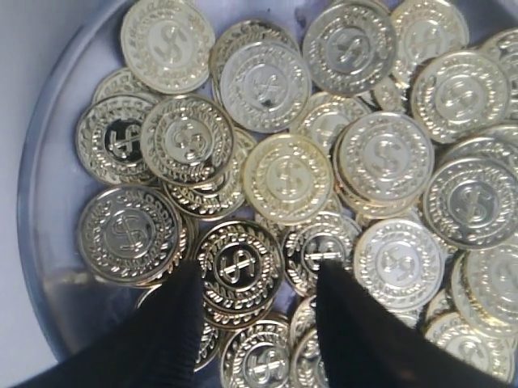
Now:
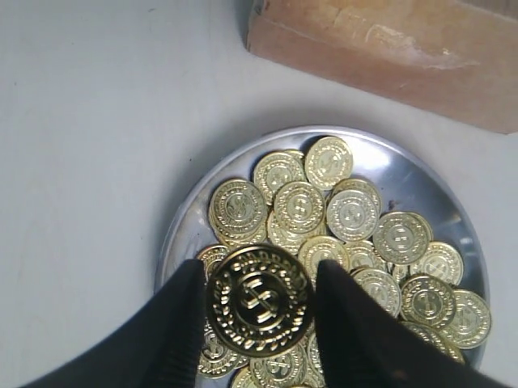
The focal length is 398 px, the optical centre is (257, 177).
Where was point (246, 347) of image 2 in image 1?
moved
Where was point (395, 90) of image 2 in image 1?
out of view
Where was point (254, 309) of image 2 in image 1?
moved
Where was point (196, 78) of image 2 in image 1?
out of view
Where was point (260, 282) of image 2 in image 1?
moved
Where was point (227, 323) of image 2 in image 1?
moved
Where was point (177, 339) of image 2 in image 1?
on the gripper
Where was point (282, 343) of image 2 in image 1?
moved
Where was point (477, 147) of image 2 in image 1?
out of view
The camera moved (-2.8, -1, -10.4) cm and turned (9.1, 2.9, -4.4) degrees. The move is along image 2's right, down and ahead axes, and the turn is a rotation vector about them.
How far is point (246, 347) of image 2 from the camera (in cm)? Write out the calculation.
Match in image 1: it moved, so can't triangulate
Depth ≈ 11.6 cm
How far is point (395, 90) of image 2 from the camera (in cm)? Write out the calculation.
Match in image 1: out of view, so can't triangulate
Depth ≈ 26.1 cm
